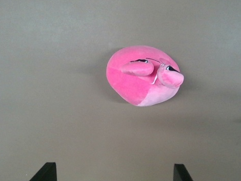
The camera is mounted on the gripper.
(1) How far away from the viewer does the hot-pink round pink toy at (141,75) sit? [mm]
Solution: 389 millimeters
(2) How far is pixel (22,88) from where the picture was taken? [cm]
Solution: 60 centimeters
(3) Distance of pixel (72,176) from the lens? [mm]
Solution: 637 millimeters
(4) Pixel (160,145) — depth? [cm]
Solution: 60 centimeters
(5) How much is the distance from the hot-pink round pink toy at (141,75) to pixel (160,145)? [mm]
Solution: 298 millimeters
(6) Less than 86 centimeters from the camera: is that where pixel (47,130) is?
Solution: Yes
